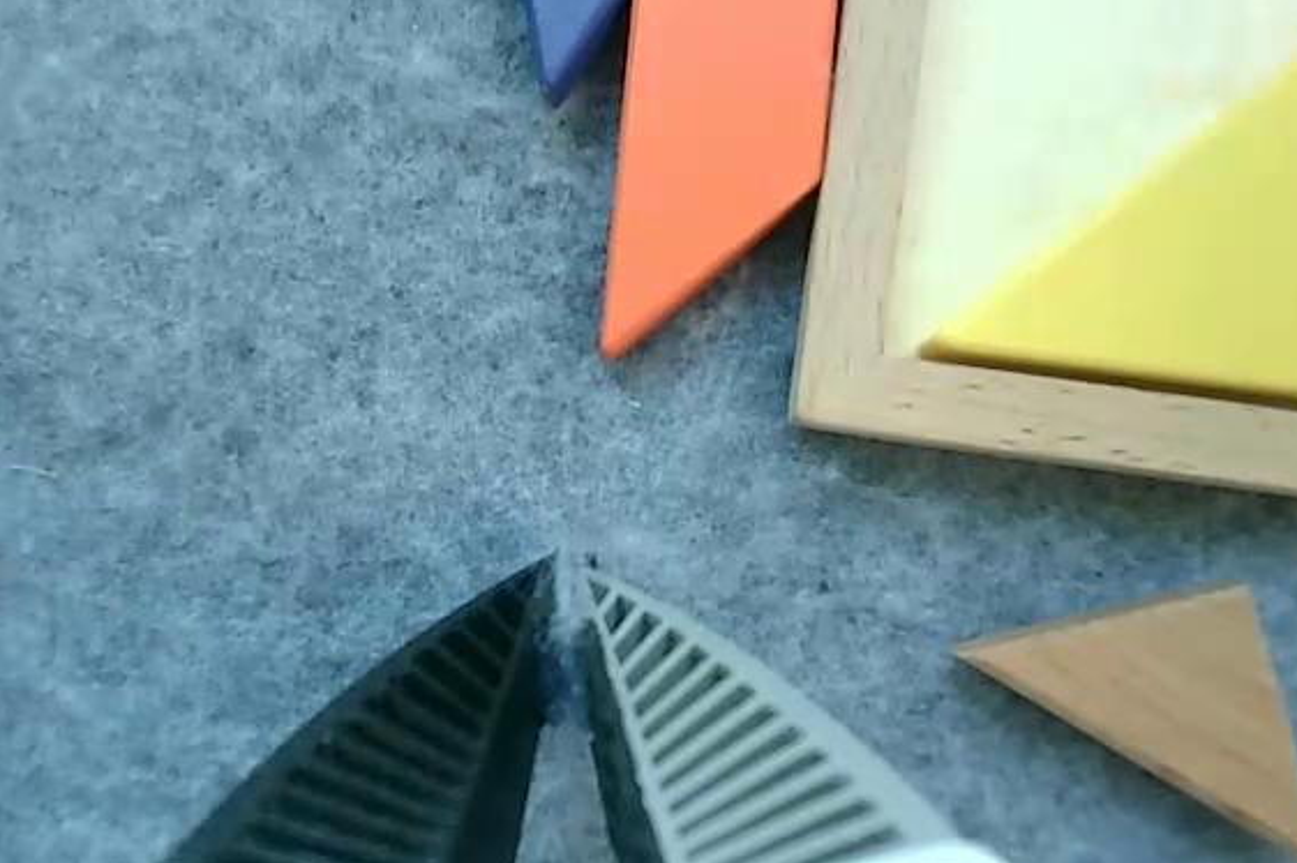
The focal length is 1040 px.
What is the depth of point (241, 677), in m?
0.132
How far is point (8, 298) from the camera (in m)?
0.137
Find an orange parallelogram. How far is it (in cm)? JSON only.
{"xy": [730, 98], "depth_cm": 12.4}
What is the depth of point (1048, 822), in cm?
12.6
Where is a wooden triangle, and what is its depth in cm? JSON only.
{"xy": [1157, 686], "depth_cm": 11.8}
